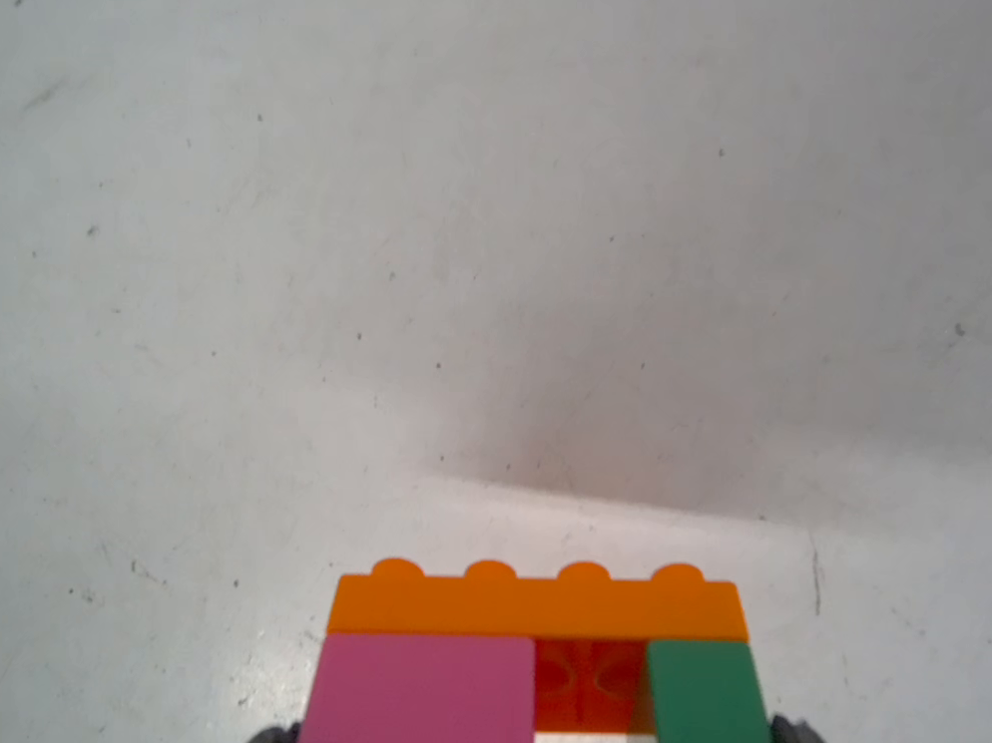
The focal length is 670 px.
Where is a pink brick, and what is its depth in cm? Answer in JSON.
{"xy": [417, 705], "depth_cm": 9.5}
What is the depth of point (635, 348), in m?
0.153
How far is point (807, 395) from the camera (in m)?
0.149
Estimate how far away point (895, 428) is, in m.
0.148
